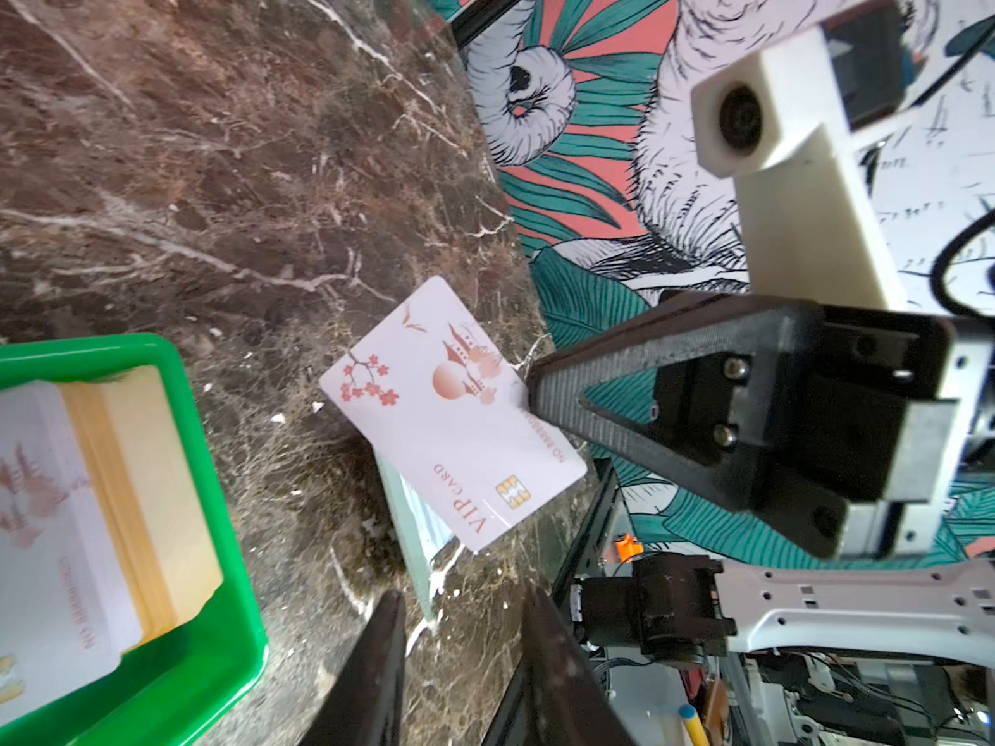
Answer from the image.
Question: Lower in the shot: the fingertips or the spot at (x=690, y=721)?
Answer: the spot at (x=690, y=721)

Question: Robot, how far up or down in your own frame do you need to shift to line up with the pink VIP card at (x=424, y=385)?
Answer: 0.016 m up

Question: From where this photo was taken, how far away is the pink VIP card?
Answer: 0.146 m

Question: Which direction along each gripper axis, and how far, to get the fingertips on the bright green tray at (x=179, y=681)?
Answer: 0.105 m left, 0.084 m down and 0.034 m forward

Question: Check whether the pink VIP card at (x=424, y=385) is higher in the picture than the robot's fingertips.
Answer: yes

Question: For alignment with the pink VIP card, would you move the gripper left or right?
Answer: left

